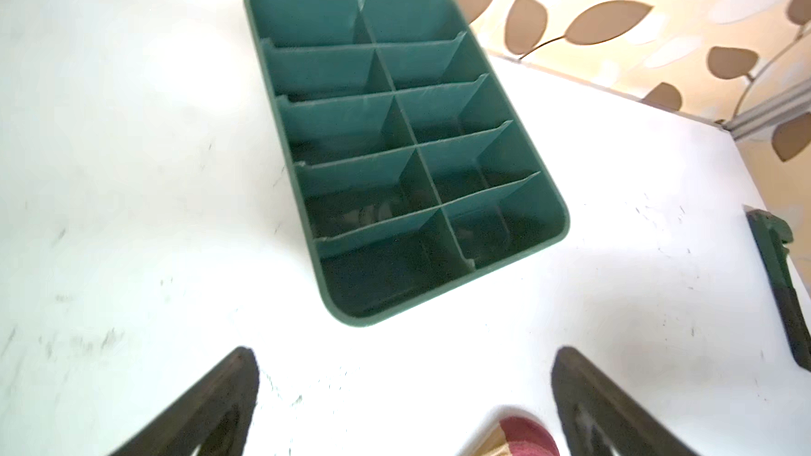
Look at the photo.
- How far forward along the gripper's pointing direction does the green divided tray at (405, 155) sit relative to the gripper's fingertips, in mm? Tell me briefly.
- I'd say 216 millimetres.
